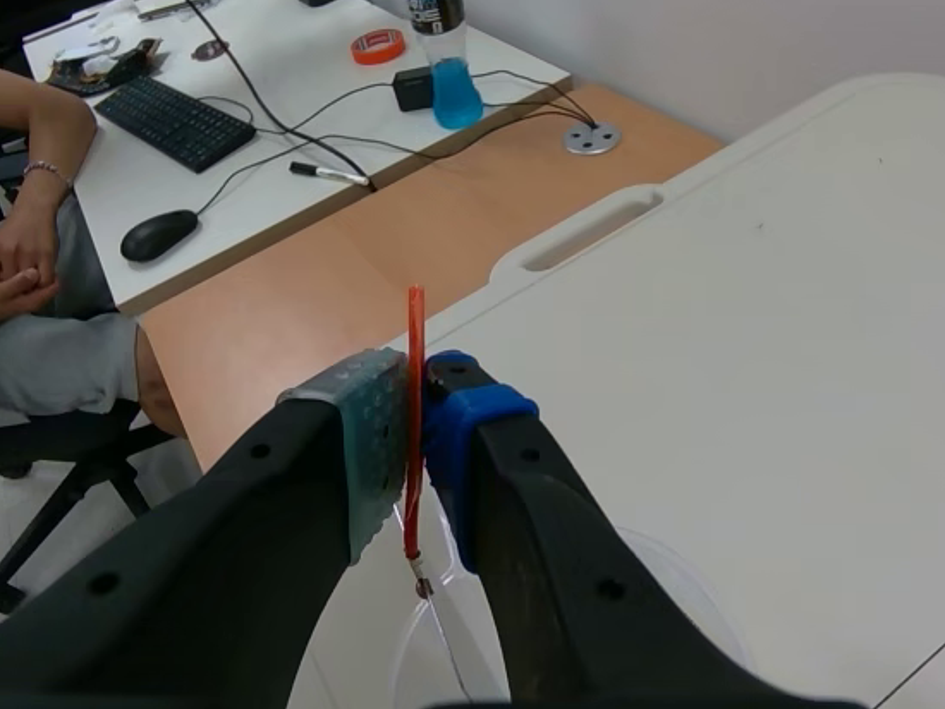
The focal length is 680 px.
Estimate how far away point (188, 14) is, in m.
1.444
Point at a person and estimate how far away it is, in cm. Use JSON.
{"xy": [7, 282], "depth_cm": 93.8}
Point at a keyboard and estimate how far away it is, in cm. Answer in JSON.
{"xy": [181, 121], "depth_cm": 106.5}
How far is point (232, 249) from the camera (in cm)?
84.0
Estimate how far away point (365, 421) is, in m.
0.109
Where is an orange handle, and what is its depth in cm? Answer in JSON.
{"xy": [414, 404], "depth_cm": 12.6}
